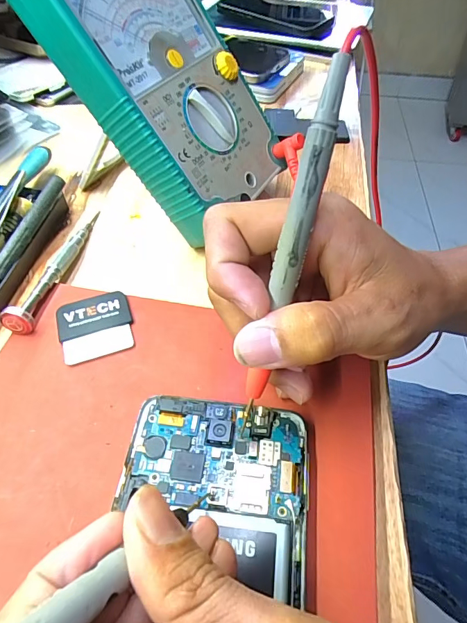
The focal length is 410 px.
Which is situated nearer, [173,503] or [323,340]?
[323,340]

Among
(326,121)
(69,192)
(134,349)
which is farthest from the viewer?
(69,192)

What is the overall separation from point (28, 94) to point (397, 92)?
2.108 meters

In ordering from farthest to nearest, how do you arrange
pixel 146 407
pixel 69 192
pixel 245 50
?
pixel 245 50
pixel 69 192
pixel 146 407

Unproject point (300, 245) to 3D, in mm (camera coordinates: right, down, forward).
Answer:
(24, -24, 147)

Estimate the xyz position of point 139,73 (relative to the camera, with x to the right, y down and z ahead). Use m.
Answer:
(-0.053, -0.133, 0.225)

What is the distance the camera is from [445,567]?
0.342 metres

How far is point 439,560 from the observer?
0.343 metres

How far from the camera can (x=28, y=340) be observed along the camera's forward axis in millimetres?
223

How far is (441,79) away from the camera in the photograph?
2014 mm

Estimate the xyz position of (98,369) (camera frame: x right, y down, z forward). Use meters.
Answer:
(-0.069, 0.030, 0.212)

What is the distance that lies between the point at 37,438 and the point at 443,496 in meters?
0.316

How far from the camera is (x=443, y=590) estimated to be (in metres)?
0.351

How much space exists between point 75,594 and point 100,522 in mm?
22

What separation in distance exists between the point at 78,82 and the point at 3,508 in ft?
0.693

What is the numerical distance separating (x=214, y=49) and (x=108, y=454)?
25.1 cm

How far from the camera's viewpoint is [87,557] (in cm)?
11.5

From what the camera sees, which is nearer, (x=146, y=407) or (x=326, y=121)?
(x=326, y=121)

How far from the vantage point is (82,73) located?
213 mm

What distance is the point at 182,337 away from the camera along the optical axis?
0.741ft

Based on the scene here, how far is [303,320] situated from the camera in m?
0.144

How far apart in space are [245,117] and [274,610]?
0.268 meters

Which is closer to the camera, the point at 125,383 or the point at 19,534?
the point at 19,534
